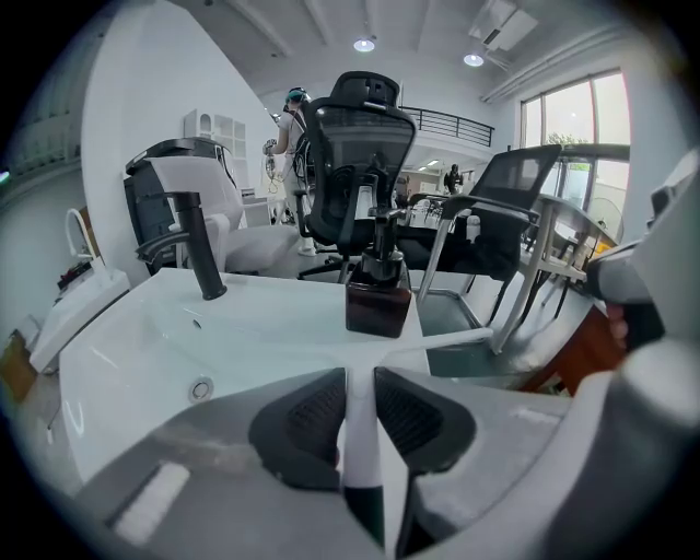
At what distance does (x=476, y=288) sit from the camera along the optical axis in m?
1.18

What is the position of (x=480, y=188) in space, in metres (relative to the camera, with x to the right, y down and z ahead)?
(0.670, -0.499, 0.666)

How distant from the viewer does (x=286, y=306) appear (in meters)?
0.23

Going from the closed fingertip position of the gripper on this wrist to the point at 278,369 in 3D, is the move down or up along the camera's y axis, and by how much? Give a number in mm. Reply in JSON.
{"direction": "down", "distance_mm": 36}

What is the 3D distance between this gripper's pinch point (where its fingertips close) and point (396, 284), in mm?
80

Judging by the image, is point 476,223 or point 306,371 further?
point 476,223

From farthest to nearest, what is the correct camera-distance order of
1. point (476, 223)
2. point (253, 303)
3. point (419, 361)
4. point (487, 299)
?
point (487, 299)
point (476, 223)
point (253, 303)
point (419, 361)

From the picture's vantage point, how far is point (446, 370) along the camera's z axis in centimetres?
65.2

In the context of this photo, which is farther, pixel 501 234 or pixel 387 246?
pixel 501 234

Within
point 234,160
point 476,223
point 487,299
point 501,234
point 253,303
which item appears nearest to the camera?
point 253,303

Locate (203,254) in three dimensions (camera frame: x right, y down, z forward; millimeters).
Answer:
(-239, -47, 211)

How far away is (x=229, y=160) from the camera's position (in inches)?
34.29

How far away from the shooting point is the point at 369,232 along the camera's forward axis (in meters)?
0.78

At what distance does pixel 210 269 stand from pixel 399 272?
29.3 cm

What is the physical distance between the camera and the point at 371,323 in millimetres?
176

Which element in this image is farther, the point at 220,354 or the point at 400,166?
the point at 400,166

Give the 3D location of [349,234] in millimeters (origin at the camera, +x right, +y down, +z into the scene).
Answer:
(-15, -230, 753)

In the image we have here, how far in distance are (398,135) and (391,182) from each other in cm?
22.9

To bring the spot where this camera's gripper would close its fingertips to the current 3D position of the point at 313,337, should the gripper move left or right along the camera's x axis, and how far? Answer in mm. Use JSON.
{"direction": "left", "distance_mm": 54}

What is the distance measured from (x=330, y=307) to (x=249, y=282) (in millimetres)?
174

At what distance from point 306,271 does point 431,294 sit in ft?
3.02

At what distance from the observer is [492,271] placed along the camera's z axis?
20.88 inches

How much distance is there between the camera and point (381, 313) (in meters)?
0.17

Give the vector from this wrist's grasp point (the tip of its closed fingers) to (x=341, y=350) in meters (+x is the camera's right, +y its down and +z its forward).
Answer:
(-0.020, 0.019, 0.061)

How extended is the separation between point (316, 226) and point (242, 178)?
2475 millimetres

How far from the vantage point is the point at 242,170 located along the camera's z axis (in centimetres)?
199.9

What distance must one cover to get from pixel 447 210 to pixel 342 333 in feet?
1.45
